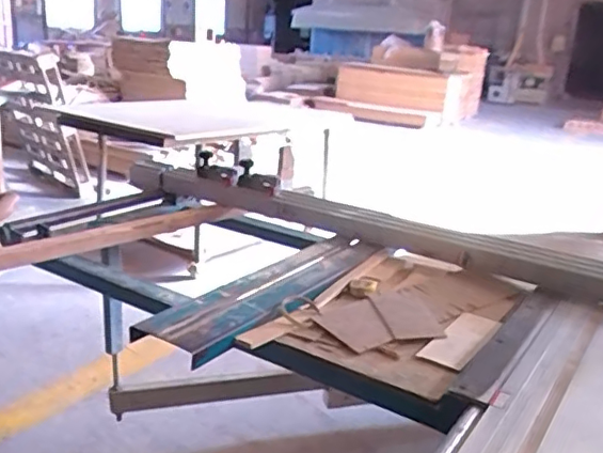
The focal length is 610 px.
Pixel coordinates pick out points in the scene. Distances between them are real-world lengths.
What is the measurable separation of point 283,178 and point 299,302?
0.59m

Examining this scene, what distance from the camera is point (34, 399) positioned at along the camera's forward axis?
2195 mm

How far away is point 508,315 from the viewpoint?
1.22 meters

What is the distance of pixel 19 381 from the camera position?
2.31 meters

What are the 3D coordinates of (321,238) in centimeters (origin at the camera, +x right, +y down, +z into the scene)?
(5.4, 3.3, 162.7)

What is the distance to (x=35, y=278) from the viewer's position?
272.8cm

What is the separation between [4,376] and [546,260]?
199.7cm

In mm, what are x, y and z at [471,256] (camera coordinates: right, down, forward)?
(385, 69, 1382)

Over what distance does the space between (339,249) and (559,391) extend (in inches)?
27.30

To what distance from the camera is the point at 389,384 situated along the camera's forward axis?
0.98m

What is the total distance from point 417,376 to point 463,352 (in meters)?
0.12

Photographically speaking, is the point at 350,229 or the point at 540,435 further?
the point at 350,229

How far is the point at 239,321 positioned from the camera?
1.09m

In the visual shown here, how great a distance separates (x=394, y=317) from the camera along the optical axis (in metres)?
1.17

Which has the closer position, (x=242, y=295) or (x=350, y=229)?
(x=242, y=295)

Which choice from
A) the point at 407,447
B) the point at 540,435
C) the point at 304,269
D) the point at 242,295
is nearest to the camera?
the point at 540,435

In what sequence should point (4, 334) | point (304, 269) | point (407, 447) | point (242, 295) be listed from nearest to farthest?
point (242, 295) < point (304, 269) < point (407, 447) < point (4, 334)

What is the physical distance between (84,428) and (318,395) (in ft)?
2.62

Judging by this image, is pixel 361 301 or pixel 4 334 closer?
pixel 361 301

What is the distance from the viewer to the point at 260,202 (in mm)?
1717

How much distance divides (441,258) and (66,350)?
1696mm

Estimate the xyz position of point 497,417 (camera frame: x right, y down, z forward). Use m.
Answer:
(0.278, 0.270, 0.865)

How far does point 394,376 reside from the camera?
3.282 ft
